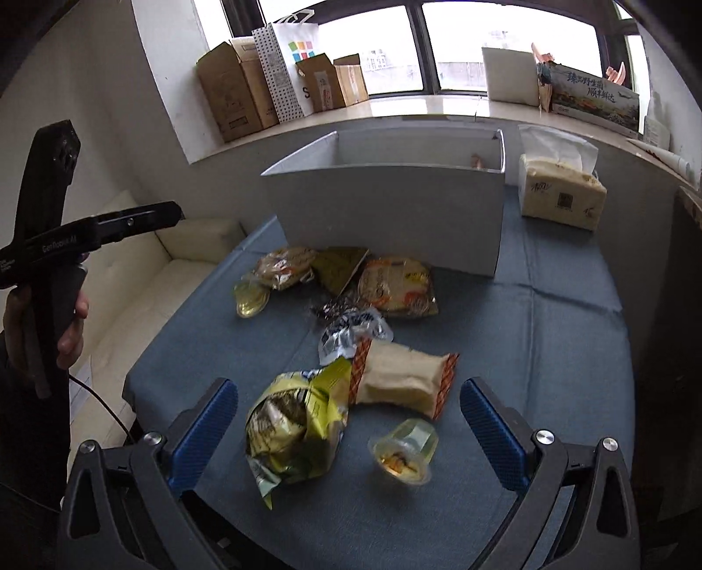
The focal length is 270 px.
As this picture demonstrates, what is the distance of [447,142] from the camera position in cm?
34.3

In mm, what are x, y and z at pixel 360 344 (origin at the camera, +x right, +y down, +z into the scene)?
(12, 35, 229)

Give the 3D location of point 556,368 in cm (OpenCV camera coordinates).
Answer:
(18.1, 5.6, 17.6)

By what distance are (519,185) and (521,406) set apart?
356 millimetres

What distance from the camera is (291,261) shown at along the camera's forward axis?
1.050 ft

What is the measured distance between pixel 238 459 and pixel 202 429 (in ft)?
0.50

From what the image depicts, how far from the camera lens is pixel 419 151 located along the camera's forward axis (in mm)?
377

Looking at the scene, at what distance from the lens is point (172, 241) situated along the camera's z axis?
1.05 meters

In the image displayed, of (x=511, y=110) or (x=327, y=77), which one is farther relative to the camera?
(x=327, y=77)

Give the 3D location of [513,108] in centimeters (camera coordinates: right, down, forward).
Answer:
(41.0, -47.8, 43.1)

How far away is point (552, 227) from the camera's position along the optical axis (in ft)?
0.97

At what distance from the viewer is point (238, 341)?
285 mm

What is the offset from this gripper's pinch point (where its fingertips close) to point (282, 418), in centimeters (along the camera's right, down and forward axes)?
(-4.0, 3.5, 2.4)

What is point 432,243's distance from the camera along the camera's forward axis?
0.888 feet

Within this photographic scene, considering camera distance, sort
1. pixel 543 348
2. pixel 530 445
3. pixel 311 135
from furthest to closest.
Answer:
pixel 311 135 > pixel 543 348 > pixel 530 445

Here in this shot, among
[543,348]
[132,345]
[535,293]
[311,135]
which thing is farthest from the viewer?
[132,345]

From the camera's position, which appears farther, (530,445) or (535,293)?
(535,293)

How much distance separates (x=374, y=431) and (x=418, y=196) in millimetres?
212

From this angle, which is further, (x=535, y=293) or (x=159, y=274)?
(x=159, y=274)

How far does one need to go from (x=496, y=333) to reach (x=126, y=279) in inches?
53.60

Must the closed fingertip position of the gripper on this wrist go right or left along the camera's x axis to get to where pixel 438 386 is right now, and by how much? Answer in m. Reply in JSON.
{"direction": "right", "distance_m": 0.067}

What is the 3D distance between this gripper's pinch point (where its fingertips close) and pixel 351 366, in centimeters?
9.2

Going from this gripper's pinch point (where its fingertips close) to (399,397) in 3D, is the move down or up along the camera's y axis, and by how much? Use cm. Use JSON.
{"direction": "down", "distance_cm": 3.3}

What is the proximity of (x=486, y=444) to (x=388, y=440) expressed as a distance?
0.08 meters

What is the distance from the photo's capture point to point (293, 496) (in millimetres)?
162

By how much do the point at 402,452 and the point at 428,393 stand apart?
0.171 feet

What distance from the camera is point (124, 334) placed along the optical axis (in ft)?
2.64
